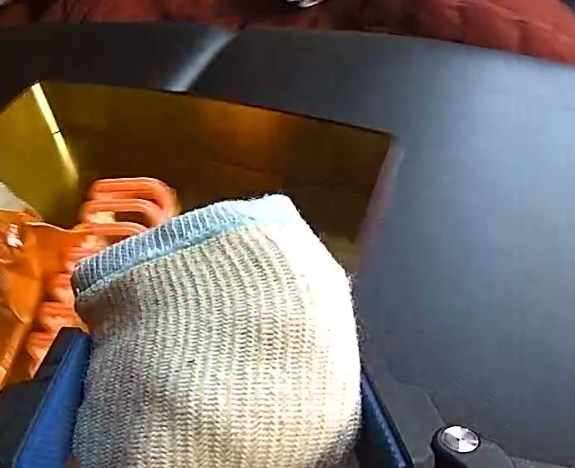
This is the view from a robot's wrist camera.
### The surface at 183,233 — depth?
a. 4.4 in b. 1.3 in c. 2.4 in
a. 4.4 in

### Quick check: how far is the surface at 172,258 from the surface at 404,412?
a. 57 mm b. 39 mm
a. 57 mm

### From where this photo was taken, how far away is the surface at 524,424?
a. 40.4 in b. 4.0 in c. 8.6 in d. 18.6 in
c. 8.6 in

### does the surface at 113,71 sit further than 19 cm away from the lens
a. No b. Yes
b. Yes

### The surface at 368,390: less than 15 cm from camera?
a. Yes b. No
a. Yes

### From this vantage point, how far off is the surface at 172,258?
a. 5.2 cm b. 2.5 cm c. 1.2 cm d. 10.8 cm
d. 10.8 cm

